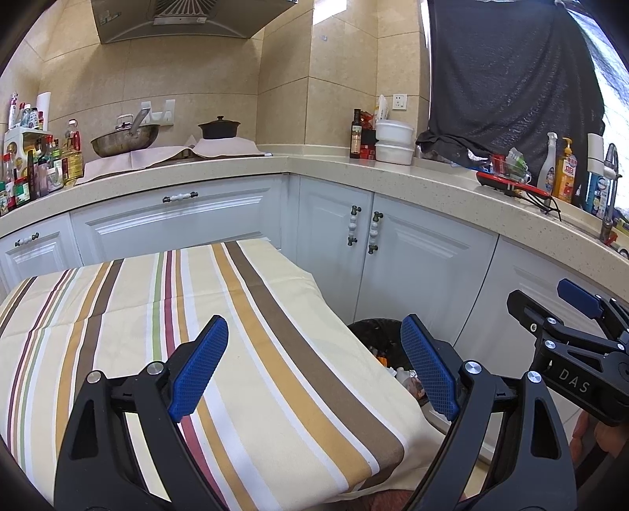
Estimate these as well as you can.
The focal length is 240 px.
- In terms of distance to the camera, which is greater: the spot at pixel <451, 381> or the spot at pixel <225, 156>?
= spot at pixel <225, 156>
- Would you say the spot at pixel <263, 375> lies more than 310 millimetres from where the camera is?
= no
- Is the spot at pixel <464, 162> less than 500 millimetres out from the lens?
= no
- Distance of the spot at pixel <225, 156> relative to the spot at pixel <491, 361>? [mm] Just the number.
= 974
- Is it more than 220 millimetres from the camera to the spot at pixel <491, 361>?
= yes
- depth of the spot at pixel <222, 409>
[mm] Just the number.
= 183
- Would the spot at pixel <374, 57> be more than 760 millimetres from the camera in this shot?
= yes
